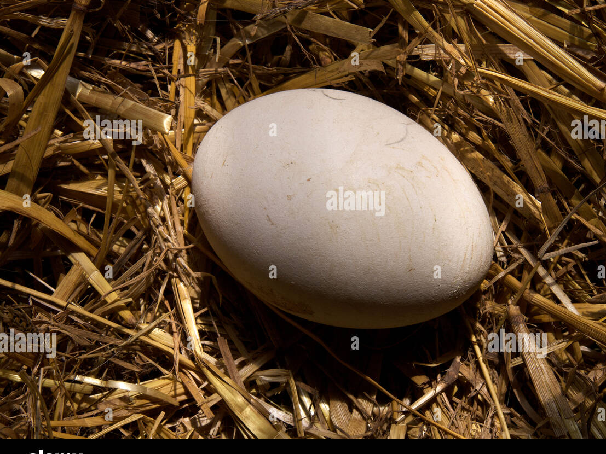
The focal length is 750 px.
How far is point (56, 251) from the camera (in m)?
0.224
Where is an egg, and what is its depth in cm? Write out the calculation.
Location: (341, 210)
Endpoints: (198, 151), (486, 270)
Apparent span = √((486 - 198)² + (270 - 151)²) = 312 px
Real span ≈ 8.1 cm
Distance = focal length · real span / apparent span = 750 · 8.1 / 312 = 19.5 cm
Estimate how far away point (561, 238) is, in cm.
22.8
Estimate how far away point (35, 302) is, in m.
0.218
